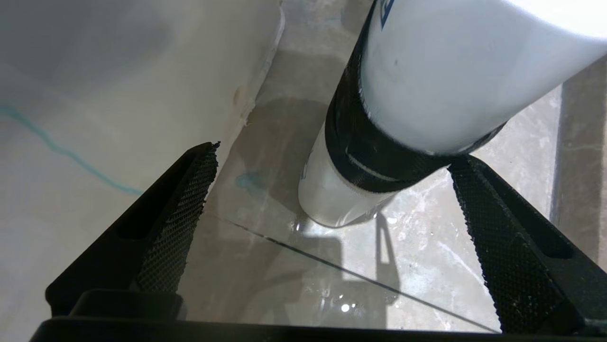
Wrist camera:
What's the depth of the spot at x=356, y=252 in this frame? Tell me briefly.
Answer:
The camera sees the spot at x=356, y=252 at a depth of 0.265 m.
What's the depth of the white bottle seen at x=446, y=71 in this frame? Tell me briefly.
Answer:
The camera sees the white bottle seen at x=446, y=71 at a depth of 0.073 m.
What's the depth of the spot at x=277, y=17 in this frame? Tell me briefly.
Answer:
The camera sees the spot at x=277, y=17 at a depth of 0.314 m.
What's the depth of the spot at x=329, y=284 in this frame? Tell me briefly.
Answer:
The camera sees the spot at x=329, y=284 at a depth of 0.255 m.
What's the depth of the spot at x=255, y=45 in this frame? Tell me briefly.
Answer:
The camera sees the spot at x=255, y=45 at a depth of 0.276 m.
